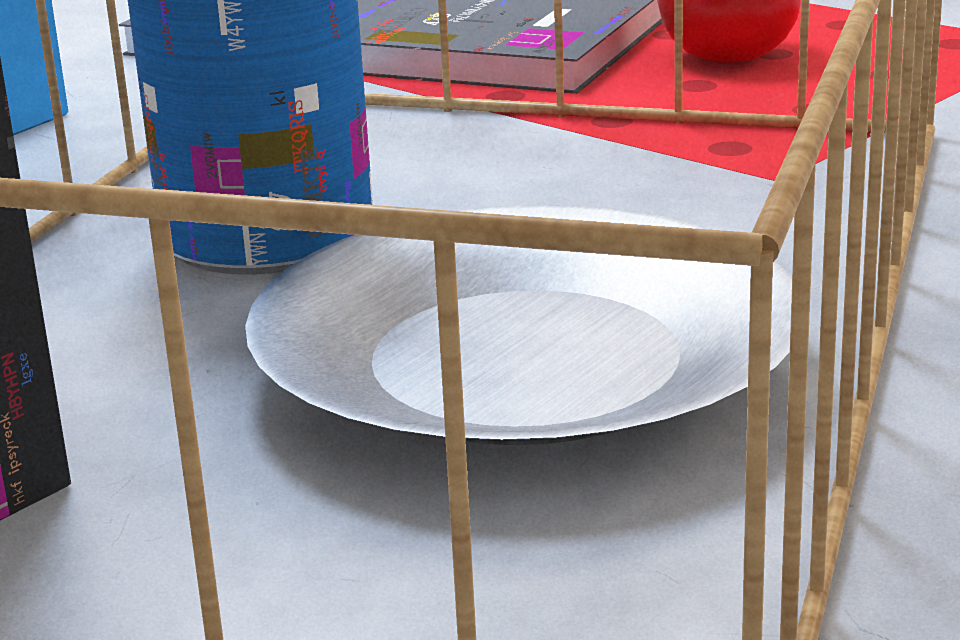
The estimated depth of the plate at [516, 333] from the camera is 506 millimetres.
Measured point to point, the point at [865, 304] and the plate at [516, 333] are 109 millimetres apart.
Depth-wise, of the point at [18, 68] and the point at [702, 255], the nearer is the point at [702, 255].
Measured from the camera, the farther of the point at [207, 243] and the point at [563, 99] is the point at [563, 99].
In this image, the depth of the point at [744, 401] is roughly 469 millimetres.
